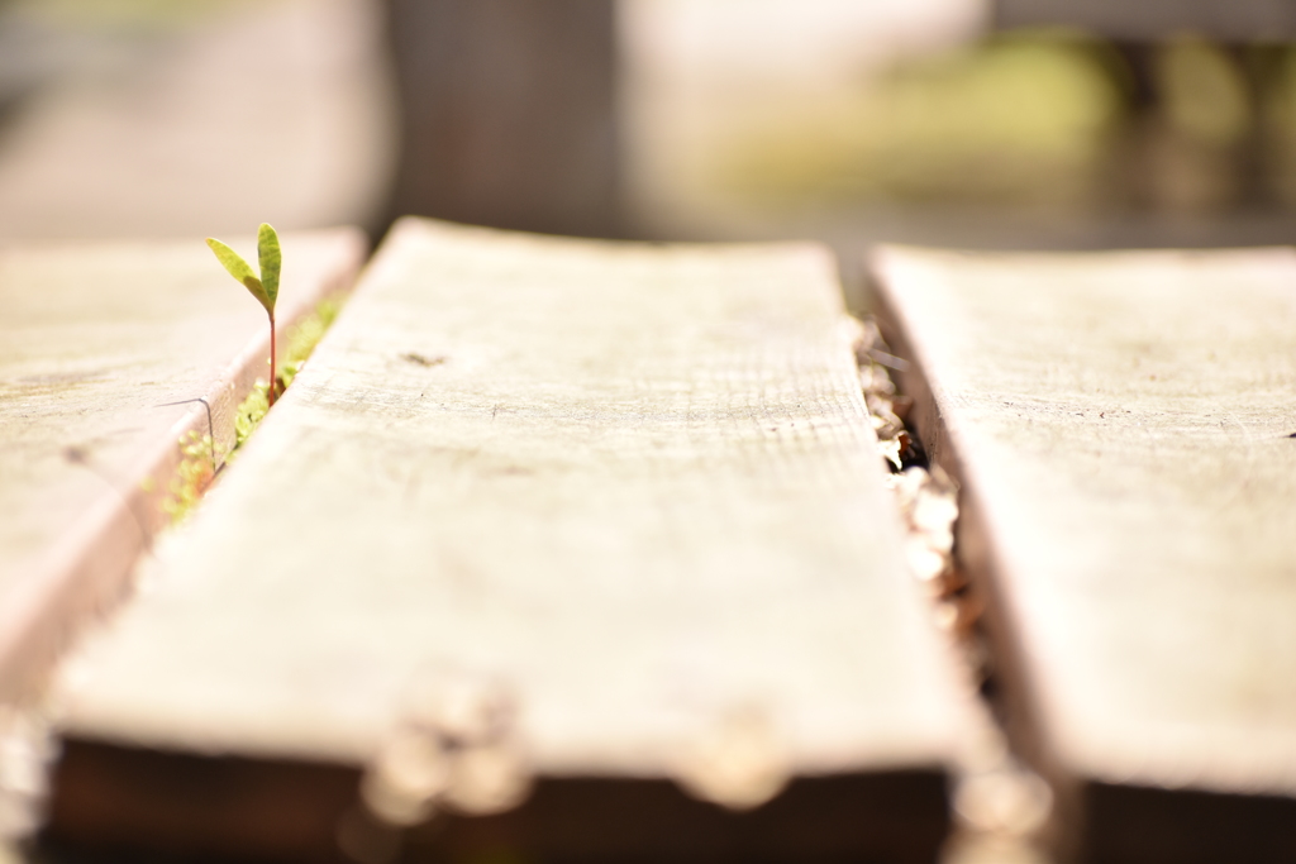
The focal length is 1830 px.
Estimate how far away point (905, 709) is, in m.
0.226
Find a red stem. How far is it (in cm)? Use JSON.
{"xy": [272, 361], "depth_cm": 31.2}
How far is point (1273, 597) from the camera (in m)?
0.247
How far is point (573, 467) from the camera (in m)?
0.278
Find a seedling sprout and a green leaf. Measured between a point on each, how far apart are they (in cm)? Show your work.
Seedling sprout: at (257, 283), depth ≈ 30.9 cm
Green leaf: at (270, 262), depth ≈ 31.1 cm
Difference in the image plane ≈ 0.4 cm
Depth difference = 31.1 − 30.9 = 0.2 cm
Straight-line distance = √(difference in the image plane² + depth difference²) = √(0.4² + 0.2²) = 0.4 cm
